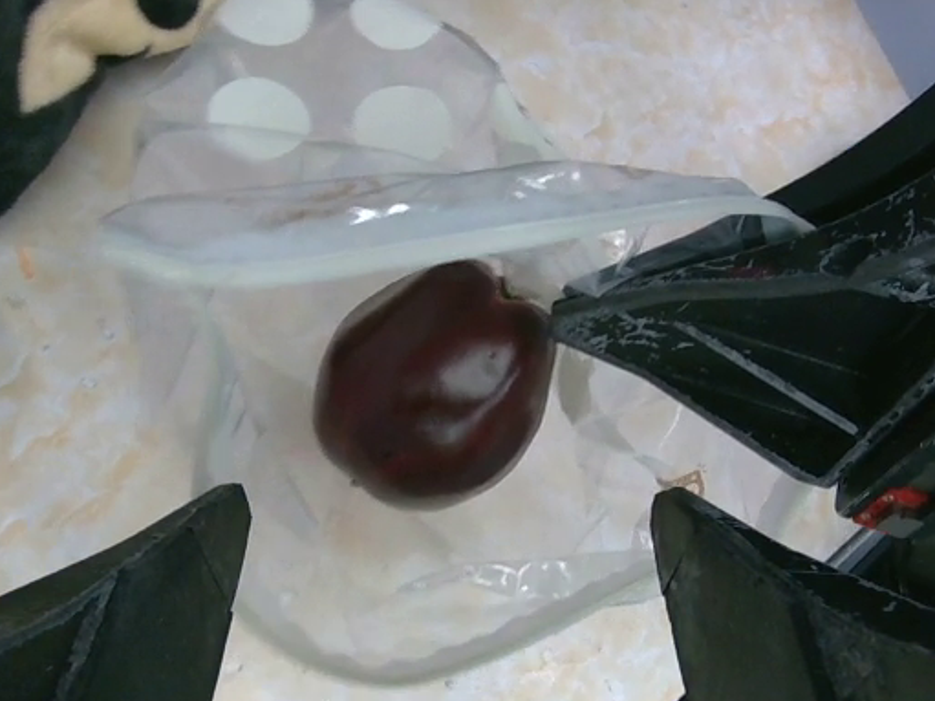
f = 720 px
The axial distance from the jaws to the bag at (310, 121) is 4.7 inches.
I need to move sideways to line up with the bag at (310, 121), and the move is 1.7 inches to the left.
